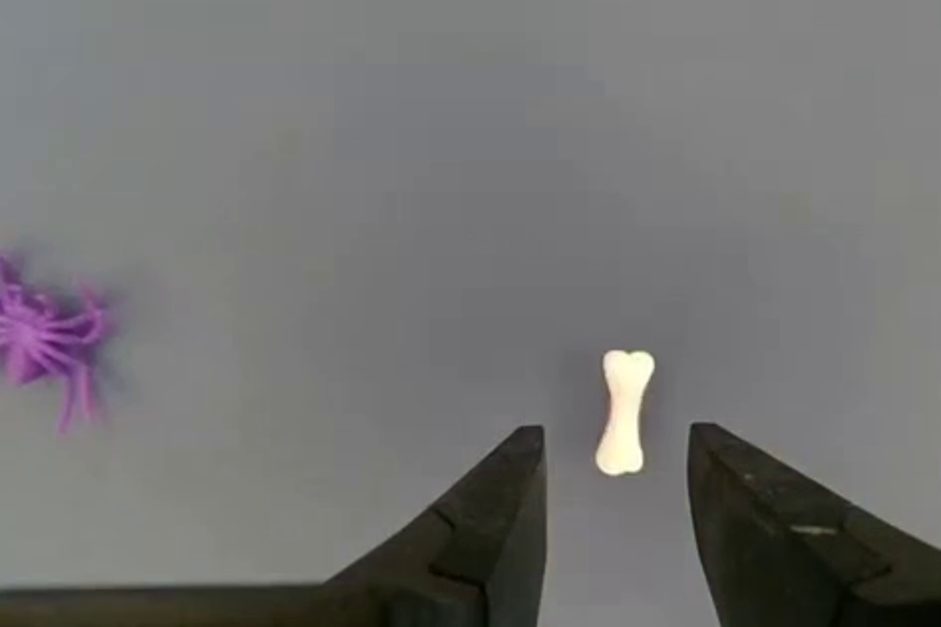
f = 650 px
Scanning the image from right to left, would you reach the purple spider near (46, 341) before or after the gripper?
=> After.
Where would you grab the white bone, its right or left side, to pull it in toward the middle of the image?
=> Left.
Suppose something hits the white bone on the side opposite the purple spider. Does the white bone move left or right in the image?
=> Left.
